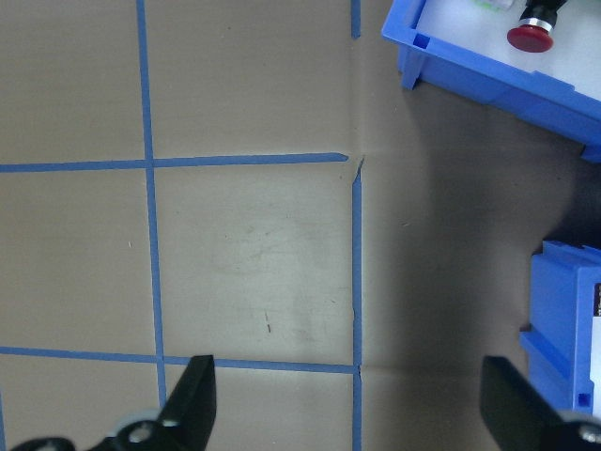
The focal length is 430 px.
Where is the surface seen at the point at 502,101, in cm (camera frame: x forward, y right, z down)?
(39.7, 18.1, -11.4)

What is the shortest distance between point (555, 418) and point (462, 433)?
426 millimetres

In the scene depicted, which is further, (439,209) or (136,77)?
(136,77)

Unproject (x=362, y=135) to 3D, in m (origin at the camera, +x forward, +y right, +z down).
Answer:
(0.459, 0.061, -0.095)

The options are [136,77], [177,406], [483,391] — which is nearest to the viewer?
[177,406]

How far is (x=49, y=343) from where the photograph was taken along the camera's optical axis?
559 millimetres

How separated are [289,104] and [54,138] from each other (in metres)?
0.293

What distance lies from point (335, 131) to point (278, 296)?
19.5cm

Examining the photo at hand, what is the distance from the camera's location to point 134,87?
0.500m

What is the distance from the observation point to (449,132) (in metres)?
0.443

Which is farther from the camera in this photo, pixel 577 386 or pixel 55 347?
pixel 55 347

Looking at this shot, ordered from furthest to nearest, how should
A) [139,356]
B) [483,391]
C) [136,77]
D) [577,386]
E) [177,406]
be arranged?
1. [139,356]
2. [136,77]
3. [577,386]
4. [483,391]
5. [177,406]

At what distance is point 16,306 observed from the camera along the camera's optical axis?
56.3cm

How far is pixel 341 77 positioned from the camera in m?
0.457

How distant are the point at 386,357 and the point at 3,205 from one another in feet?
1.664

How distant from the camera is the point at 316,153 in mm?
470

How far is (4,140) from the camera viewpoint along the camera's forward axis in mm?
539

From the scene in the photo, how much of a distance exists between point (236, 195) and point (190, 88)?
0.130 metres

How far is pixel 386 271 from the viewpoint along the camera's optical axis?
0.470 metres

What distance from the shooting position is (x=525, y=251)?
0.442 meters

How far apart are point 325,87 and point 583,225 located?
0.295m

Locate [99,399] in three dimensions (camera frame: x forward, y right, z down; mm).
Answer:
(554, -262, 222)

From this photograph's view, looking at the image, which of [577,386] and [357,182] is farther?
[357,182]
